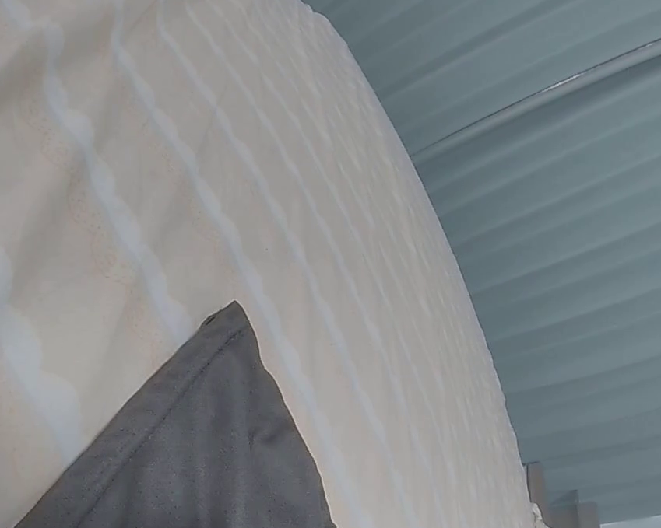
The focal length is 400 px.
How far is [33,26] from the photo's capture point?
0.170m

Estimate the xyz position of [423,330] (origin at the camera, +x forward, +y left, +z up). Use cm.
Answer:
(57.5, -13.0, -8.8)

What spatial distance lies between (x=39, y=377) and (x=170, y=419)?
0.059 m

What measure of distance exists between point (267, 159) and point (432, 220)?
747 millimetres

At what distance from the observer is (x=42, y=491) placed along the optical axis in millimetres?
95

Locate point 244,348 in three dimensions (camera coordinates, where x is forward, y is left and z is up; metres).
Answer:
(0.207, 0.044, -0.044)

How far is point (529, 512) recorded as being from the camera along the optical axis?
3.891 ft

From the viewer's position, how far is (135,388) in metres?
0.147

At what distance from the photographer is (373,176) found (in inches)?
26.09

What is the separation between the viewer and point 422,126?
141.5 cm

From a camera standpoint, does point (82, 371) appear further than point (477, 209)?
No

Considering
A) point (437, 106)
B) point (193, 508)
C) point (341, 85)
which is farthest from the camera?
point (437, 106)

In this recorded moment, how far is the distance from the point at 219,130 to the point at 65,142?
14.6 centimetres

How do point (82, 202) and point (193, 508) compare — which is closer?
point (193, 508)

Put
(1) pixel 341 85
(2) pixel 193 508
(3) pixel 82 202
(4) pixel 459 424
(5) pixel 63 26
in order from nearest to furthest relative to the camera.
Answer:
(2) pixel 193 508 < (3) pixel 82 202 < (5) pixel 63 26 < (4) pixel 459 424 < (1) pixel 341 85

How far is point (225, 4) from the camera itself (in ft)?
1.511

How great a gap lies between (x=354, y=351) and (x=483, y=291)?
49.66 inches

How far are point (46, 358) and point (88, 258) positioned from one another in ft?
0.167

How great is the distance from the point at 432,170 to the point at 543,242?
1.437ft

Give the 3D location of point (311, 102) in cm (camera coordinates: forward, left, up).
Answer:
(54.8, 1.7, 21.6)

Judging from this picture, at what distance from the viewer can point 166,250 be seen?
19.7 cm

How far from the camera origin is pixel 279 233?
0.311 m
